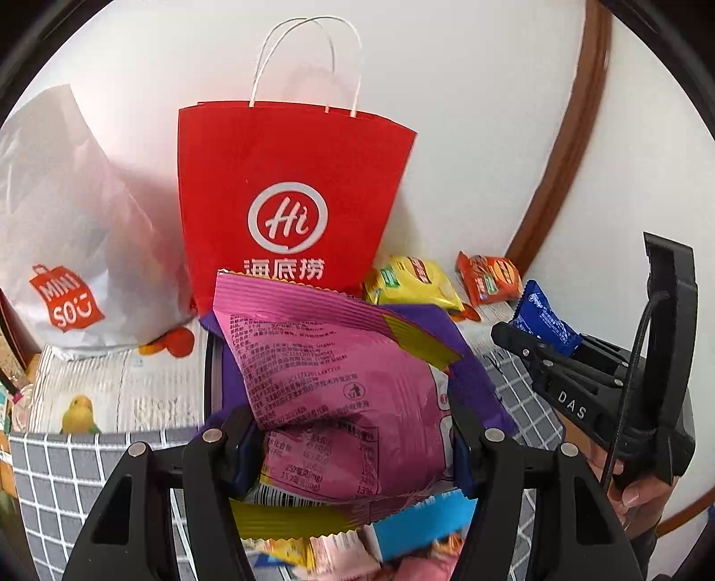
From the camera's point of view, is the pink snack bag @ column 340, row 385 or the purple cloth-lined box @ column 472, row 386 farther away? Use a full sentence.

Measured from the camera, the farther of the purple cloth-lined box @ column 472, row 386 and the pink snack bag @ column 340, row 385 is the purple cloth-lined box.

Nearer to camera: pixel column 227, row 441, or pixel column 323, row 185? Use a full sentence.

Pixel column 227, row 441 and pixel column 323, row 185 differ in depth, and the closer of them is pixel column 227, row 441.

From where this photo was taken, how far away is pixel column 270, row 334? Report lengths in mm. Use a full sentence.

The camera is separated from pixel column 270, row 334 by 92 millimetres.

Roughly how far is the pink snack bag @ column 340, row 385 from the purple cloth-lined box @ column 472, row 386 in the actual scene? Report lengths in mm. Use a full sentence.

The pink snack bag @ column 340, row 385 and the purple cloth-lined box @ column 472, row 386 are 301 millimetres apart.

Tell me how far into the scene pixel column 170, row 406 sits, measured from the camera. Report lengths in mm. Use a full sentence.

Looking through the camera, pixel column 170, row 406 is about 243 millimetres away.

